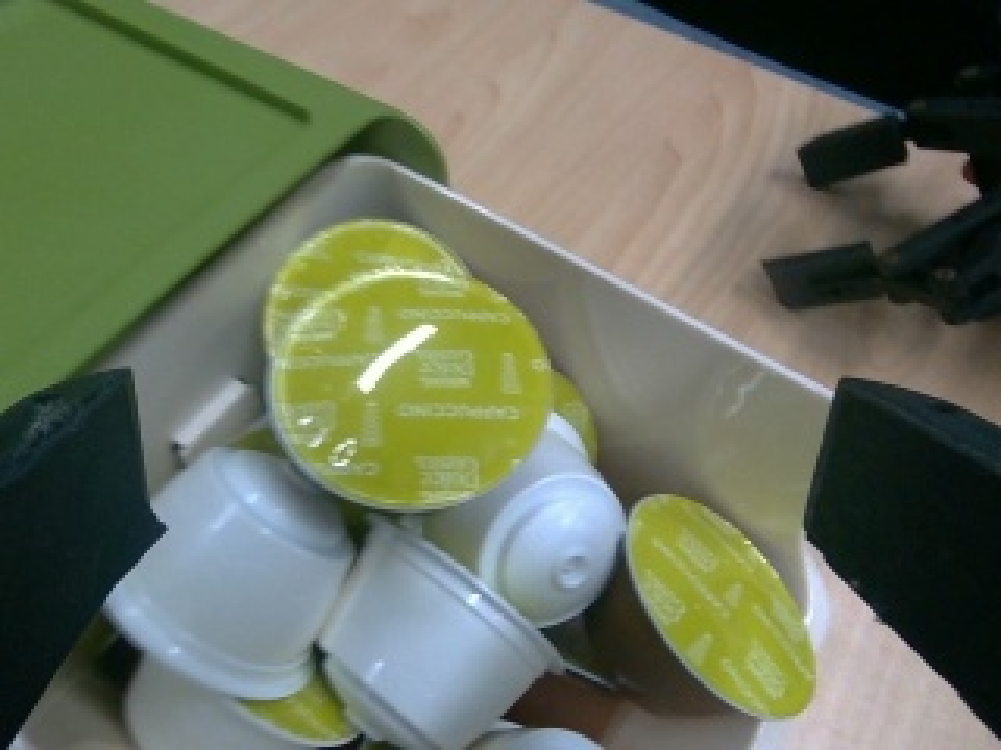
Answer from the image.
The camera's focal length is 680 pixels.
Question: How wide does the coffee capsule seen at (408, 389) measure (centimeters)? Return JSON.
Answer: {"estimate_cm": 5.3}

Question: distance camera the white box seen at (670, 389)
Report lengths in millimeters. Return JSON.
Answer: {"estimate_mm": 157}

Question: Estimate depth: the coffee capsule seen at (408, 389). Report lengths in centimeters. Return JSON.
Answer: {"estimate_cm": 12.7}

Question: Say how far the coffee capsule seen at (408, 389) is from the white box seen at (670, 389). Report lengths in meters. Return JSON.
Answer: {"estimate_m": 0.068}

